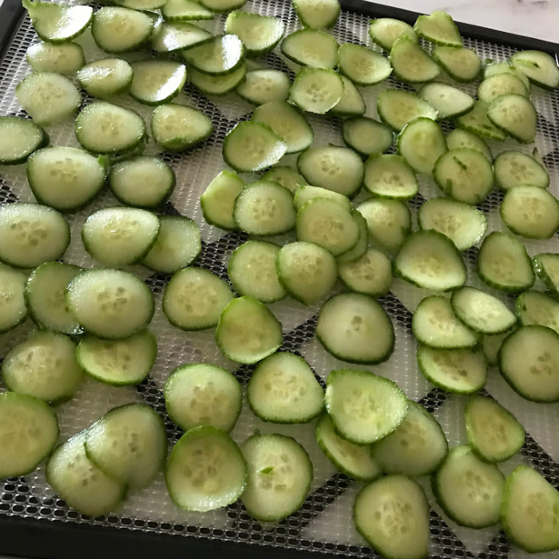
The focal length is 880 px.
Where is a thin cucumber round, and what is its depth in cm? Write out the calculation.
Pixel: (118, 358)
Opposite edges: (77, 361), (156, 355)
Size in the image = √((156 − 77)² + (361 − 355)²) = 79 px
Real size ≈ 4.1 cm
Depth = focal length × real size ÷ size in the image = 880 × 4.1 ÷ 79 = 45.7 cm
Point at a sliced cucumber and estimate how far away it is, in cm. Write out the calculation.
Pixel: (110, 303)
Opposite edges: (67, 291), (152, 314)
Size in the image = √((152 − 67)² + (314 − 291)²) = 88 px
Real size ≈ 4.7 cm
Depth = focal length × real size ÷ size in the image = 880 × 4.7 ÷ 88 = 47.0 cm
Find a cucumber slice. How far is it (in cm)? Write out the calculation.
Pixel: (205, 470)
Opposite edges: (193, 509), (218, 429)
Size in the image = √((218 − 193)² + (509 − 429)²) = 84 px
Real size ≈ 4.2 cm
Depth = focal length × real size ÷ size in the image = 880 × 4.2 ÷ 84 = 44.0 cm
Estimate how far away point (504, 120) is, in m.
0.588
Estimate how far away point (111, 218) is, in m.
0.495
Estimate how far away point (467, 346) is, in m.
0.484
